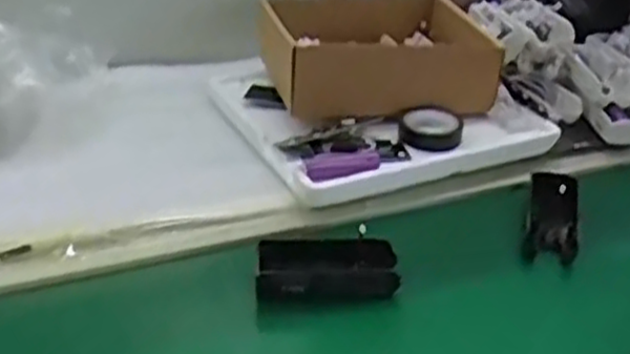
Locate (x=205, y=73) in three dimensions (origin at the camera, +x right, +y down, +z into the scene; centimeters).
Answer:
(-11.7, -11.1, 87.5)

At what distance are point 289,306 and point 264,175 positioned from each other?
0.490 ft

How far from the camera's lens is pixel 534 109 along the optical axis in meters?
0.779

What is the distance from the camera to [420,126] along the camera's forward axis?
0.738 meters

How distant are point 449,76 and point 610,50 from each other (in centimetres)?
19.3

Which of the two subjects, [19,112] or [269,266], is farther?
[19,112]

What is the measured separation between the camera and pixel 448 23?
2.732 feet

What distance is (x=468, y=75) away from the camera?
0.755 metres

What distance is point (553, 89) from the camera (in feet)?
2.680

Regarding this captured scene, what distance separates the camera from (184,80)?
0.871m

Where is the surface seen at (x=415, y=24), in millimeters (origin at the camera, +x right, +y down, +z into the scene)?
(108, -164, 876)

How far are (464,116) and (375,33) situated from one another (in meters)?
0.156

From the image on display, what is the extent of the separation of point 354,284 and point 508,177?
205mm

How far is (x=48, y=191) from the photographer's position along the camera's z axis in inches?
26.28

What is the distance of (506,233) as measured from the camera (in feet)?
2.200

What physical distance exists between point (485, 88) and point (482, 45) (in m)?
0.041

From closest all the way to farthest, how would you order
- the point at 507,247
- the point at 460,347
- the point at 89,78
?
the point at 460,347
the point at 507,247
the point at 89,78

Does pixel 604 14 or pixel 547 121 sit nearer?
pixel 547 121

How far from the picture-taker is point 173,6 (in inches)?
33.71

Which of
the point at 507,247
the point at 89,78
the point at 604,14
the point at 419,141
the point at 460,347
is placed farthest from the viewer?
the point at 604,14

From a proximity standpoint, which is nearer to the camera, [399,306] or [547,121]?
[399,306]

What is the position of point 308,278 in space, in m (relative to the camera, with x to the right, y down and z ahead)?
(-0.005, 0.075, 0.606)

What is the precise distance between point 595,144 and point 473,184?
153 millimetres
